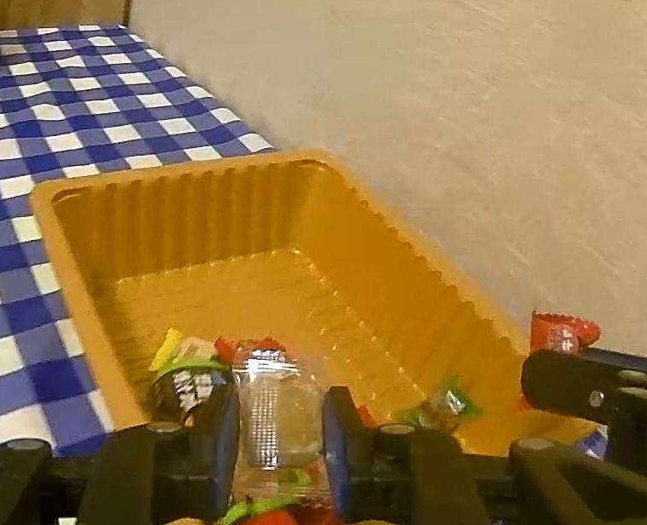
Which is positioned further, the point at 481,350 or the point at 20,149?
the point at 20,149

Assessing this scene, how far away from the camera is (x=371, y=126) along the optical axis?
0.484 meters

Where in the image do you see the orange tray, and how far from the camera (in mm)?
[214,205], 409 mm

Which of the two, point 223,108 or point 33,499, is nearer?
point 33,499

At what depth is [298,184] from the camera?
440 millimetres

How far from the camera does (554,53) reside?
352 mm

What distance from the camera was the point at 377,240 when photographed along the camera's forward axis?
403mm

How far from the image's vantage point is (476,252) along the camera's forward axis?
1.427 feet

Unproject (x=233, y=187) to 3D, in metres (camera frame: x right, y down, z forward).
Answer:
(-0.059, -0.049, 0.412)

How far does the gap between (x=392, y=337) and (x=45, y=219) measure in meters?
0.218

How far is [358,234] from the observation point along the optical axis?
1.361 ft

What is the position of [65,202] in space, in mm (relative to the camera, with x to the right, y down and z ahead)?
(-149, -34, 347)

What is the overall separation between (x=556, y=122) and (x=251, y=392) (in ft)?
0.966

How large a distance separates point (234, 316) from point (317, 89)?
228mm

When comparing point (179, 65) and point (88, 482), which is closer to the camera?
point (88, 482)

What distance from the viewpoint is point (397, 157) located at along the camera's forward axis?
47.3 cm

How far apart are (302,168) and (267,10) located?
0.199m

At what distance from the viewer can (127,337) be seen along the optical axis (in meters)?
0.355
